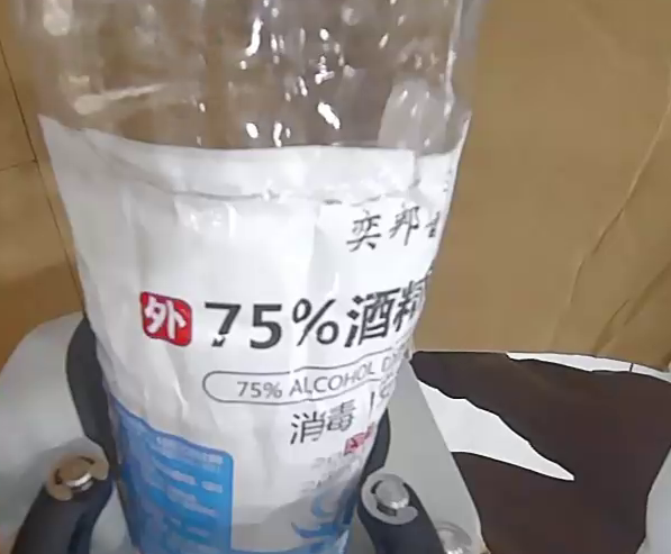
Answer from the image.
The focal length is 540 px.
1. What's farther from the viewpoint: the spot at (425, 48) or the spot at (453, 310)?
The spot at (453, 310) is farther.
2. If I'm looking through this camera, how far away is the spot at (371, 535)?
Its depth is about 8.8 cm.
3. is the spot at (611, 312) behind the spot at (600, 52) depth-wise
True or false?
true
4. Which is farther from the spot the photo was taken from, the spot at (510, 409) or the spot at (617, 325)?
The spot at (510, 409) is the more distant one.
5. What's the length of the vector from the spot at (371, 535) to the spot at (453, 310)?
Best guess: 19.5 cm.
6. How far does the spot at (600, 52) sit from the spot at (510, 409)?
~85.3 cm
